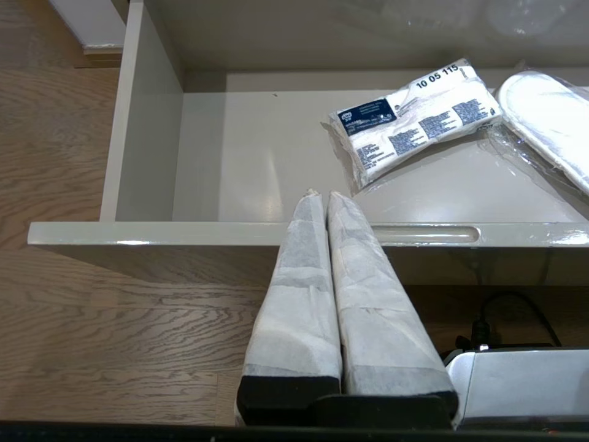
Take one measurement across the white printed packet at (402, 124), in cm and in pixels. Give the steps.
Real size ≈ 19.5 cm
Edge pixels: (346, 151), (485, 86)
Apparent size = sqrt((485 - 346)^2 + (151 - 86)^2) = 153 px
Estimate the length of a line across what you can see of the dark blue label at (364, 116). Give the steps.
Real size ≈ 6.8 cm
Edge pixels: (343, 124), (390, 108)
Apparent size = sqrt((390 - 343)^2 + (124 - 108)^2) = 50 px
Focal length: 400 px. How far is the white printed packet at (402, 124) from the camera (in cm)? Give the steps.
Depth = focal length * real size / apparent size = 400 * 19.5 / 153 = 51.0 cm
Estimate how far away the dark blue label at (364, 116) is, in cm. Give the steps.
Depth = focal length * real size / apparent size = 400 * 6.8 / 50 = 54.4 cm
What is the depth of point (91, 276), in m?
0.916
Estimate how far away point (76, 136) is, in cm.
103.0
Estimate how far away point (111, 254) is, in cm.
35.5
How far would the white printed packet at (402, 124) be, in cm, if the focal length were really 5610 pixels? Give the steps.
Depth = focal length * real size / apparent size = 5610 * 19.5 / 153 = 715.0 cm
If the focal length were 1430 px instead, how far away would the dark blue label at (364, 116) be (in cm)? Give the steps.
Depth = focal length * real size / apparent size = 1430 * 6.8 / 50 = 194.5 cm
